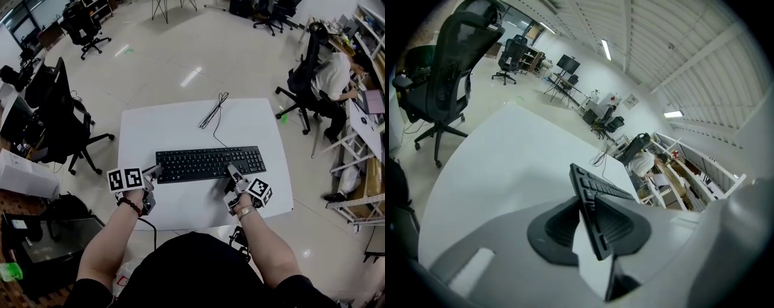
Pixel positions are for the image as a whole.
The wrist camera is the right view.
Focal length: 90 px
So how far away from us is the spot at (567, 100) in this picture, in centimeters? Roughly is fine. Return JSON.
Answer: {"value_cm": 362}
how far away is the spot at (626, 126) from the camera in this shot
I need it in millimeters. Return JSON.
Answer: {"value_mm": 3646}
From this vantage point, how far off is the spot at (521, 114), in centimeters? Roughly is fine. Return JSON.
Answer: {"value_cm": 28}
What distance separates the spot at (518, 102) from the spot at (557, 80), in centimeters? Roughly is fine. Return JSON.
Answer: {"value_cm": 376}
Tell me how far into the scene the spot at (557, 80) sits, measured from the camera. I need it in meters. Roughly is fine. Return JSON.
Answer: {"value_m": 3.94}
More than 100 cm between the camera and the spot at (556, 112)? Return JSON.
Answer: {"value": true}
